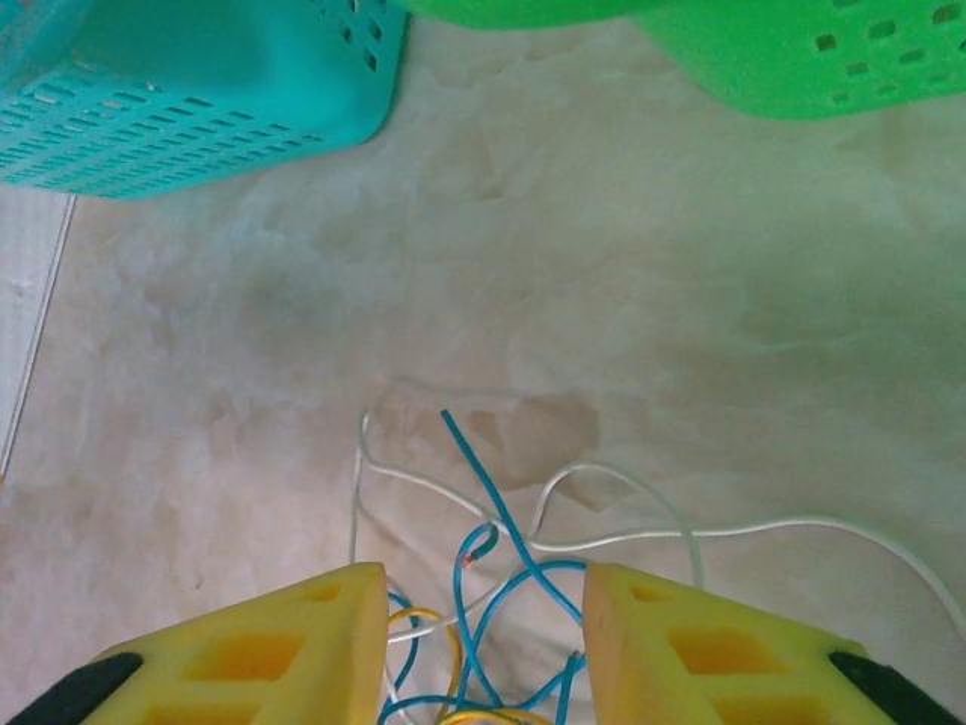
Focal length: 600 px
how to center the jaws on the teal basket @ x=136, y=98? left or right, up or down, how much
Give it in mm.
96 to the left, 69 up
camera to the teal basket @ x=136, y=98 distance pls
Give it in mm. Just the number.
163
